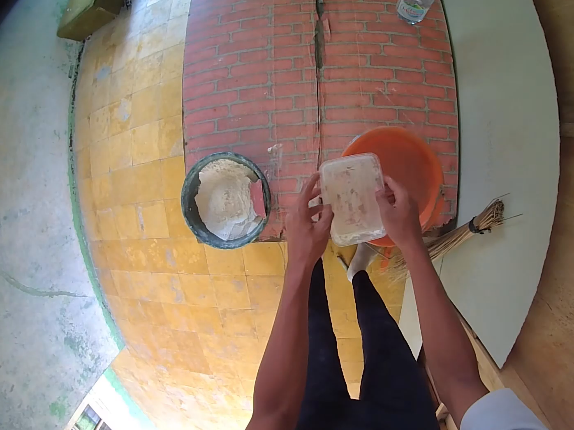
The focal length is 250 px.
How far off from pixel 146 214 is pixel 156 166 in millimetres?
265

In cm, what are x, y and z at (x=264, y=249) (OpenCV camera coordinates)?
(-11.1, 16.2, 120.9)

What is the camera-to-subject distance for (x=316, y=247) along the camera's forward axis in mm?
404

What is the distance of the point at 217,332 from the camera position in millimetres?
1343

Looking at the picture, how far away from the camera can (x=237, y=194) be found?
68.7 centimetres

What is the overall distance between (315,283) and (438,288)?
55.0 cm

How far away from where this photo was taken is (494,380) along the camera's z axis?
35.1cm

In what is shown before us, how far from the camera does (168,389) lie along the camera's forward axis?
5.120ft

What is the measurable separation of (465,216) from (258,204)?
0.584 m

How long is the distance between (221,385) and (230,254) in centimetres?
108.5

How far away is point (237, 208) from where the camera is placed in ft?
2.295

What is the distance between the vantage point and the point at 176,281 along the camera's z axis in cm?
128.0

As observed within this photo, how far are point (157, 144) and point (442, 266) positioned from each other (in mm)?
1358

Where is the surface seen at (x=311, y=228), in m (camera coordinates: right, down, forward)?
(0.040, 0.022, 0.415)

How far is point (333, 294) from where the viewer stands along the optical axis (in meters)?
1.186

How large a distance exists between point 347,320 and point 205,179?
99.6cm

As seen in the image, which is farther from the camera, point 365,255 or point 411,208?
point 365,255

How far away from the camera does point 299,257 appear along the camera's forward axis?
39.8cm

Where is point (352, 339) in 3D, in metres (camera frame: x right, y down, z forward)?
(0.346, 0.687, 1.236)
